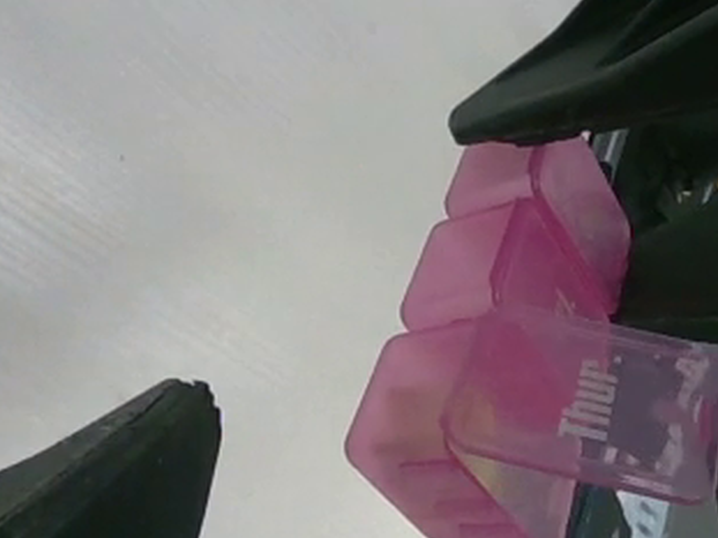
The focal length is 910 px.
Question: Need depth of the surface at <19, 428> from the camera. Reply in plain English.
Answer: The camera is 285 mm from the surface at <19, 428>.

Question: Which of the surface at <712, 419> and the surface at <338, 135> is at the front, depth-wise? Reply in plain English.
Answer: The surface at <712, 419> is nearer.

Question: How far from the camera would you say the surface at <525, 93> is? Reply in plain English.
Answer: 164 mm.

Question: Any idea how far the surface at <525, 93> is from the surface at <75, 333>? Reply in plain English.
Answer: About 188 mm, straight-line.

